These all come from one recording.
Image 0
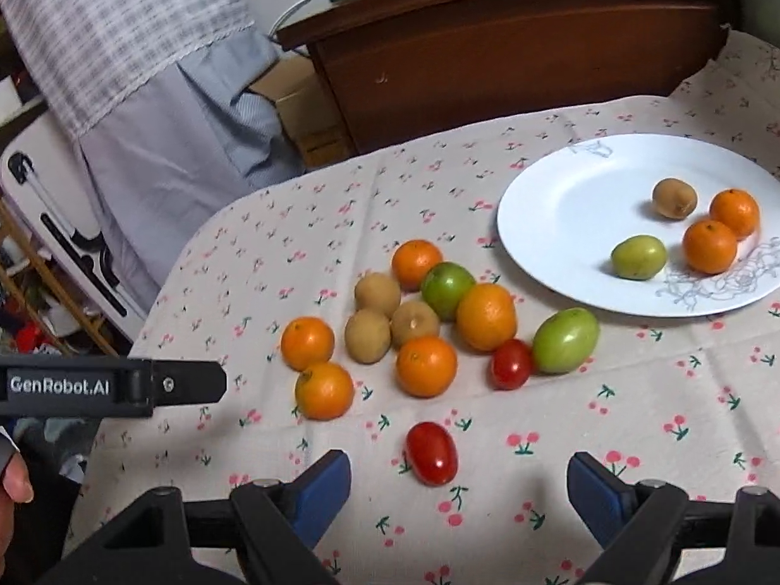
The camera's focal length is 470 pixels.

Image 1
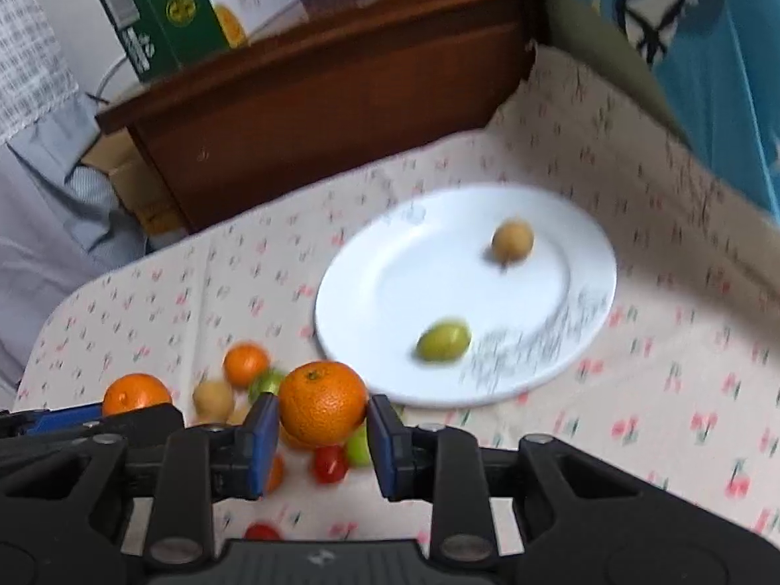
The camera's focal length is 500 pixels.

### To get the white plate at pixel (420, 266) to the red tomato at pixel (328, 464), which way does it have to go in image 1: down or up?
down

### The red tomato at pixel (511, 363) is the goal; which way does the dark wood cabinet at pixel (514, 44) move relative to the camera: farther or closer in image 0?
closer

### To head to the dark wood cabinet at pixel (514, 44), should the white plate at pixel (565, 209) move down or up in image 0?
up

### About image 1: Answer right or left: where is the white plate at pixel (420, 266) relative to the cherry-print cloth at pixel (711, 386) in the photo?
left

